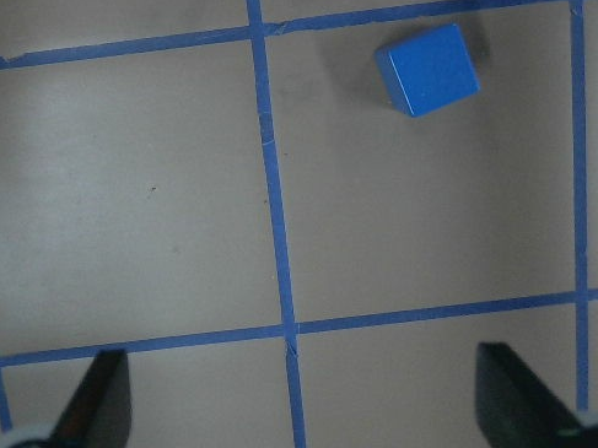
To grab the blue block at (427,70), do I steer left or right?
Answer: right
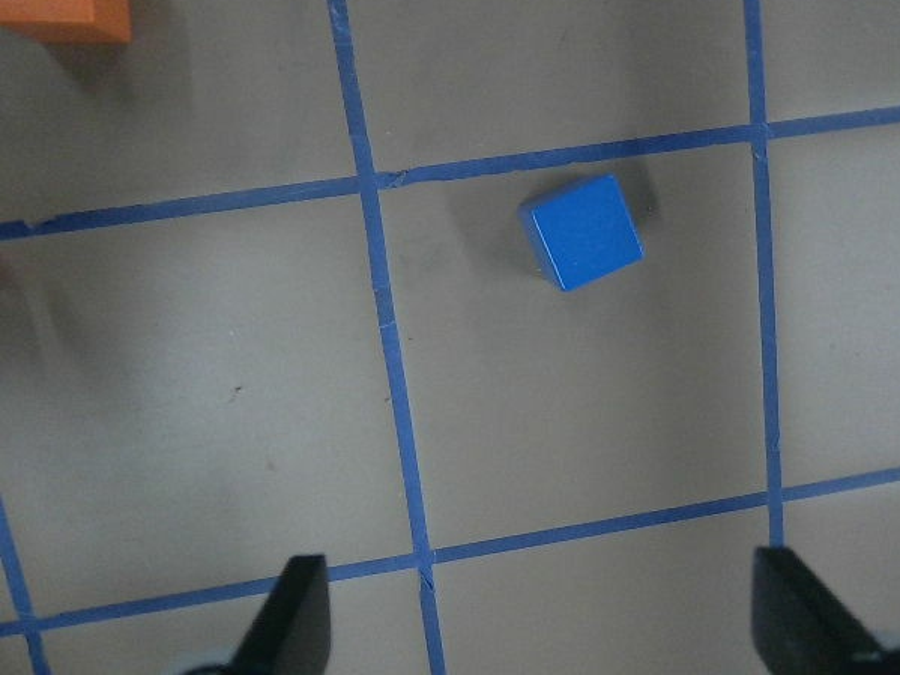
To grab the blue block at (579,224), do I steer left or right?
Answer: right
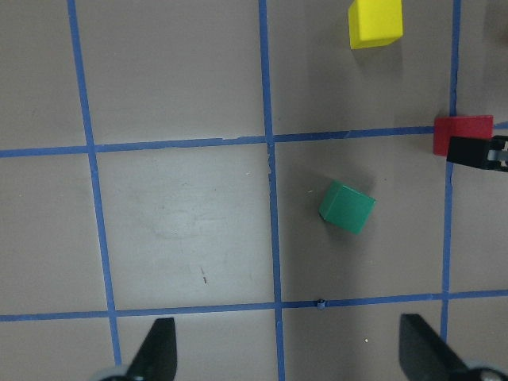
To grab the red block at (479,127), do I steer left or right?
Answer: right
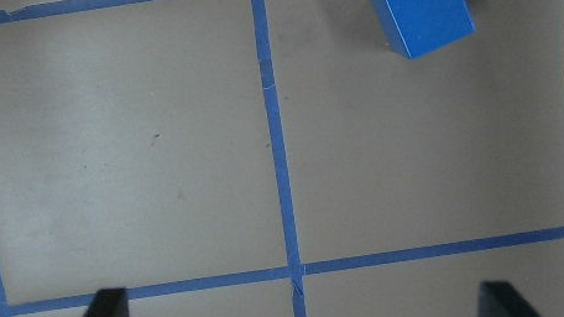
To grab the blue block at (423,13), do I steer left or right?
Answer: right
